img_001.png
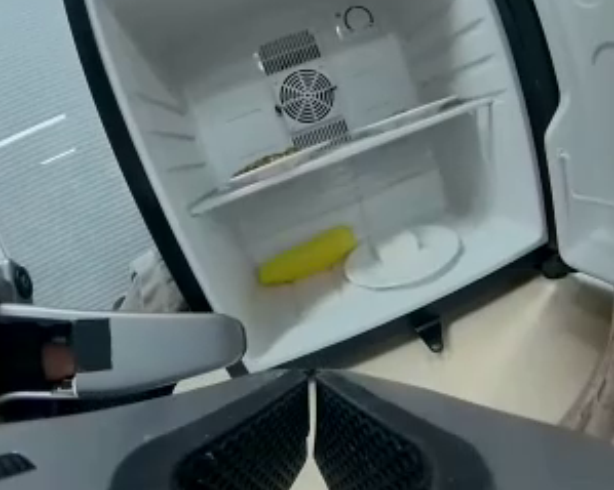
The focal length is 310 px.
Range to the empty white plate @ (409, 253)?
15.3 inches
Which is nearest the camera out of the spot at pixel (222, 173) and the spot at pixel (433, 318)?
the spot at pixel (433, 318)
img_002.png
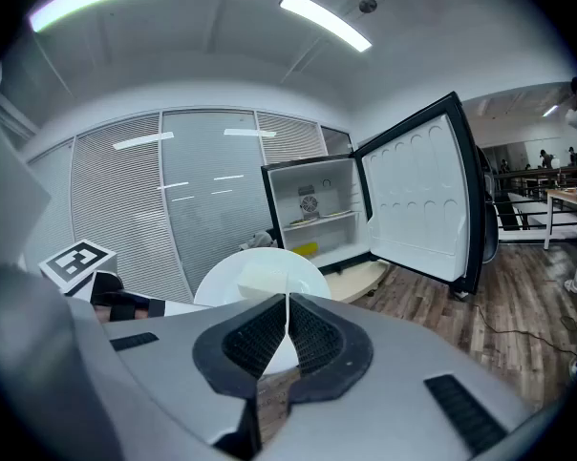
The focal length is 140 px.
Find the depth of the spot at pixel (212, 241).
51.2 inches
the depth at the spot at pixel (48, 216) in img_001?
34.6 inches
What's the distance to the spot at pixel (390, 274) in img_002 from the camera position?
57.9 inches
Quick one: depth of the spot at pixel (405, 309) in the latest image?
37.0 inches
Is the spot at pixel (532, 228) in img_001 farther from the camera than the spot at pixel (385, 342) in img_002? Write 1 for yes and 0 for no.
1
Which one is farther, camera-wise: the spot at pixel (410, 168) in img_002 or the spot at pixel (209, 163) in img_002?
the spot at pixel (209, 163) in img_002
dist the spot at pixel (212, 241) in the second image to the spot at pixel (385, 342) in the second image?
58.1 inches
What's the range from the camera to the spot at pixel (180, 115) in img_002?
41.2 inches
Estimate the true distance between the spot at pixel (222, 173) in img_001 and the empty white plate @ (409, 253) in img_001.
11.3 inches
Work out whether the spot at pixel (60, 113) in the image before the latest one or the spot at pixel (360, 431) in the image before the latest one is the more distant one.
the spot at pixel (60, 113) in the image before the latest one
